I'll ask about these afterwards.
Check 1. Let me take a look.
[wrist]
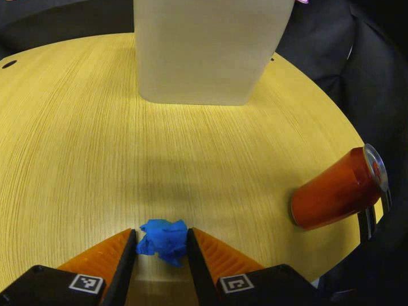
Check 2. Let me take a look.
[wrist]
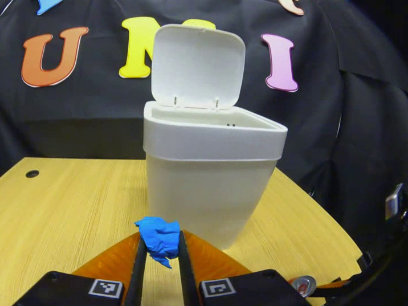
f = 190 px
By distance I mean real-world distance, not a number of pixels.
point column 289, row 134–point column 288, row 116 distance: 6 centimeters
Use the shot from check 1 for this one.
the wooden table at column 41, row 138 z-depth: 16 centimeters
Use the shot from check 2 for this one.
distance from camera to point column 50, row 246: 21 centimeters
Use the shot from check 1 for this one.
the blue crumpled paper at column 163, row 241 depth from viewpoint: 13 centimeters
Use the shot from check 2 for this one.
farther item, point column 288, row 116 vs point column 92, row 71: Point column 288, row 116
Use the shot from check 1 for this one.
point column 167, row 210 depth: 16 centimeters
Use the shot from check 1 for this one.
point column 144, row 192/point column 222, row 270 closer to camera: Point column 222, row 270
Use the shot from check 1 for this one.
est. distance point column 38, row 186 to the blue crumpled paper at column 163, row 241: 15 centimeters
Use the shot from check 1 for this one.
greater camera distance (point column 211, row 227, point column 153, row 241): Point column 211, row 227
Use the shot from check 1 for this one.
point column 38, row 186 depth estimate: 13 centimeters
